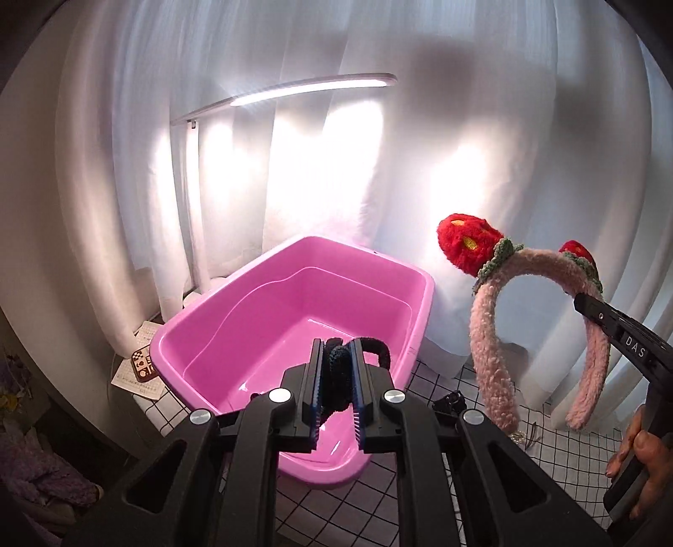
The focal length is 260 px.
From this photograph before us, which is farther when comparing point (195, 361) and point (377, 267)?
point (377, 267)

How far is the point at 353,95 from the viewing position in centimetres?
30.8

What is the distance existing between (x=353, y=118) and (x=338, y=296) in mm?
320

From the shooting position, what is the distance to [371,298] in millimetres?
463

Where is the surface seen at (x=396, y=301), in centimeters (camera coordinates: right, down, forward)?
(10.3, 3.5, 44.1)

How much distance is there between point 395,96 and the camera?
11.77 inches

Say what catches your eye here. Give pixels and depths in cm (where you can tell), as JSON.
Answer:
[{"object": "black clip", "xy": [450, 399], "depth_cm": 35.8}, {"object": "pink plastic tub", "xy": [210, 302], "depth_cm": 28.9}, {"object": "fluffy pink headband", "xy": [488, 336]}, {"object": "small patterned box", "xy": [143, 365], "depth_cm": 35.8}, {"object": "lit desk lamp", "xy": [295, 91], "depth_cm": 25.9}, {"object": "black-and-white checked cloth", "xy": [336, 504]}]

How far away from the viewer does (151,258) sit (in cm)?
36.5

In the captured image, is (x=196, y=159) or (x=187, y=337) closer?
(x=187, y=337)

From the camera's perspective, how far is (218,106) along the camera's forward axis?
284 millimetres

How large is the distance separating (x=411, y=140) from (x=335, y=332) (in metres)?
0.386

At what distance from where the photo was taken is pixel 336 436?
1.117ft

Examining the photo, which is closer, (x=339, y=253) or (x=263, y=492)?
(x=263, y=492)

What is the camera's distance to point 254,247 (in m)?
0.620

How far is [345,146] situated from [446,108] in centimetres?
17.3

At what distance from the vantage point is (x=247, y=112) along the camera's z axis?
39.0 centimetres

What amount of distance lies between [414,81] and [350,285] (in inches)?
14.61

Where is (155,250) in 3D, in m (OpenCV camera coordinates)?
(-0.314, -0.053, 0.361)
